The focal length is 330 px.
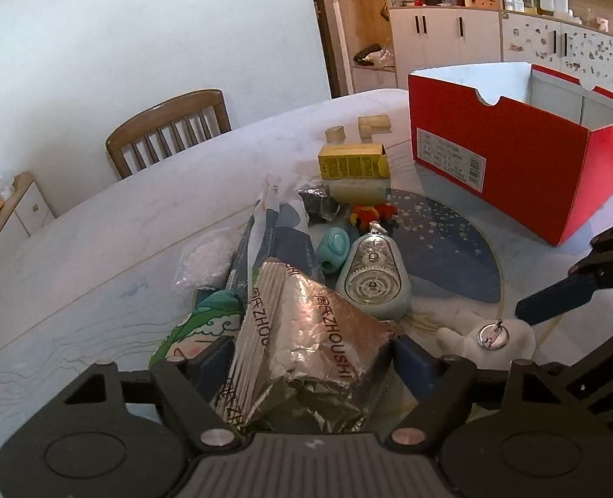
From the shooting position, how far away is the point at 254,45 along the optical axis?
1099 millimetres

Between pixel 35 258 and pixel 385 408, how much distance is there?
546 millimetres

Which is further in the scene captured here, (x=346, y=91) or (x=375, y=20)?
(x=346, y=91)

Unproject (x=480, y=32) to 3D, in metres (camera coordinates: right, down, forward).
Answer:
(1.101, -1.417, 1.530)

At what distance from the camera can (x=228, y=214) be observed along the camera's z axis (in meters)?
0.35

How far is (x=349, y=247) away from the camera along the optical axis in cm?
24.6

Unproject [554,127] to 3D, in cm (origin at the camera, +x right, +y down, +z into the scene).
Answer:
(18.5, -9.4, 18.0)

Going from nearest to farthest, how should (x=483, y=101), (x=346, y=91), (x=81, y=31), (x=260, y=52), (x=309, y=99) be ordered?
(x=483, y=101) → (x=81, y=31) → (x=260, y=52) → (x=309, y=99) → (x=346, y=91)

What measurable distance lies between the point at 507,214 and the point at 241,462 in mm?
306

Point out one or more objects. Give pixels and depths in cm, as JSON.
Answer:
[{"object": "chair", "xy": [169, 126], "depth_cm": 106.8}, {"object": "pale blue tape dispenser", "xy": [374, 274], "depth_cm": 22.3}, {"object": "red shoe box", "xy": [513, 148], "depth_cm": 22.8}, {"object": "yellow carton", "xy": [354, 161], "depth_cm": 34.3}, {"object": "crumpled silver foil packet", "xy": [313, 322], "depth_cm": 13.8}]

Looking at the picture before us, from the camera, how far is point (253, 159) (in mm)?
456

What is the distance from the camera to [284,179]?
0.39m

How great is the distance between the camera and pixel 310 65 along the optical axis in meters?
1.26

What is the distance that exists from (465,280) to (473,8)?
2.23 m

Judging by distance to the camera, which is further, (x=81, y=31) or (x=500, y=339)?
(x=81, y=31)

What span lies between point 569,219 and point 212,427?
0.28 m

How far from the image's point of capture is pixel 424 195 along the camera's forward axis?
1.022 ft

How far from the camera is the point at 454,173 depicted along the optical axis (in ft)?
1.03
